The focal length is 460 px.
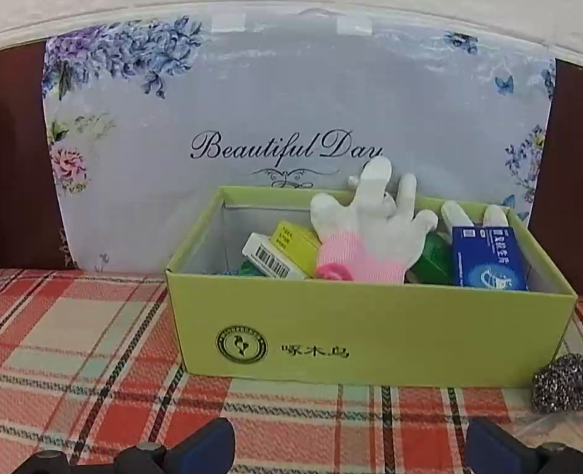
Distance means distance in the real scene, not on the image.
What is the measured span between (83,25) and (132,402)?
359 mm

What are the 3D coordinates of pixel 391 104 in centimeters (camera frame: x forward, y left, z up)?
(38.6, -8.4, 11.9)

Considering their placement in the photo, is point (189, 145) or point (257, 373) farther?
point (189, 145)

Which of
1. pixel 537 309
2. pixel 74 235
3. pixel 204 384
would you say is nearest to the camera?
pixel 537 309

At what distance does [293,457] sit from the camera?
261mm

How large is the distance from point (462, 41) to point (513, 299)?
0.232 metres

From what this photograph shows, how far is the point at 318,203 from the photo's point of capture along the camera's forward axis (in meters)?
0.375

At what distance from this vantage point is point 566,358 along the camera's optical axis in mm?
286

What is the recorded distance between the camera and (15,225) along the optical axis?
18.42 inches

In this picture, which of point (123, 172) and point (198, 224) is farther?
point (123, 172)

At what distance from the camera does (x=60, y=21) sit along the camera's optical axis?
1.292 ft

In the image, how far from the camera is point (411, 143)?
1.307ft

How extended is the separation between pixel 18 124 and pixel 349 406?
16.83 inches

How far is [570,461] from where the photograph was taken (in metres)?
0.078

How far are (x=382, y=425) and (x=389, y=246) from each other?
0.138 metres

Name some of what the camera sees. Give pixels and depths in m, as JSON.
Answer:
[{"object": "counter", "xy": [65, 363], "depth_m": 0.335}, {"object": "green box", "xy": [374, 327], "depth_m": 0.290}]

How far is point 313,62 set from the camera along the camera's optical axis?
378mm

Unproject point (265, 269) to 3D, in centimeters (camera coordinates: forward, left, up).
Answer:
(34.4, 2.0, -2.4)
